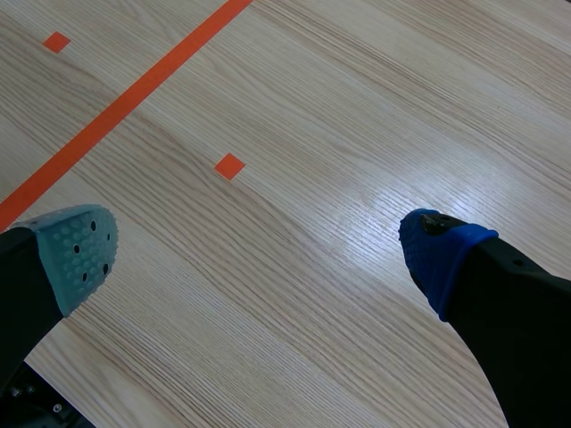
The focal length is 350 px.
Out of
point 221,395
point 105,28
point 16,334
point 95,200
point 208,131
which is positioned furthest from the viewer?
point 105,28

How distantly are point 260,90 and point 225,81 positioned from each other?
0.114 feet

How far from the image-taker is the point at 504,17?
385mm

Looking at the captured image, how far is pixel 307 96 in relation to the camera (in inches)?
13.15

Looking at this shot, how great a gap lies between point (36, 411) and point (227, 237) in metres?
0.17

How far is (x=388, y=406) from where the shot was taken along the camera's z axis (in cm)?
25.2

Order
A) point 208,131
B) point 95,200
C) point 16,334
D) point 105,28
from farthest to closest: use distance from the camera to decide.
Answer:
point 105,28 → point 208,131 → point 95,200 → point 16,334

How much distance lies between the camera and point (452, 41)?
1.209ft

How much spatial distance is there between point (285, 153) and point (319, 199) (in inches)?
2.06

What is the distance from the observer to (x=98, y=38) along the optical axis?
34.0cm

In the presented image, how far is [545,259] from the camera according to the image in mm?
296

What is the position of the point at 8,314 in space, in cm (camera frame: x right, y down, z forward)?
(-6.0, 2.2, 7.4)

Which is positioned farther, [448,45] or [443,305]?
[448,45]

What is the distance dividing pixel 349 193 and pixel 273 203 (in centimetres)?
6.7

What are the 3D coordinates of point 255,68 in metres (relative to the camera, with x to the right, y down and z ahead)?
(-0.035, -0.141, 0.341)

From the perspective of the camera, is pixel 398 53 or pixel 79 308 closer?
pixel 79 308

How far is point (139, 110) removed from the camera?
1.042 feet

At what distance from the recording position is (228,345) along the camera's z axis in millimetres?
259

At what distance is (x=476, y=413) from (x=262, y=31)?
387 mm

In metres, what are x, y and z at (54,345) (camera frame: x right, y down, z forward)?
(-0.172, 0.097, 0.251)

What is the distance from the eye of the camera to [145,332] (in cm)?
25.8

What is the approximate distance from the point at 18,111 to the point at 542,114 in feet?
1.63

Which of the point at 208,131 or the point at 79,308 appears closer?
the point at 79,308
